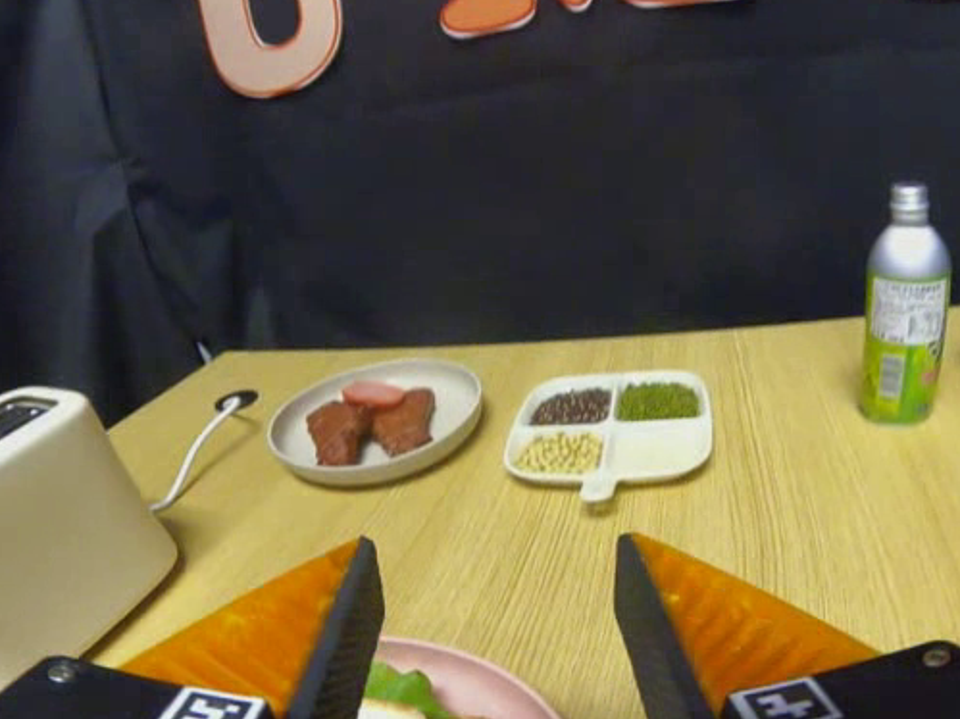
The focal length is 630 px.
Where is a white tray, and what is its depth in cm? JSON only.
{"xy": [655, 450], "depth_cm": 43.4}
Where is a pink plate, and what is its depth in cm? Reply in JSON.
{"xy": [491, 700], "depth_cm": 23.2}
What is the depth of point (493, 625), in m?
0.311
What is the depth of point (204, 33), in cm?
88.1
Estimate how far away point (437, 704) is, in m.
0.236
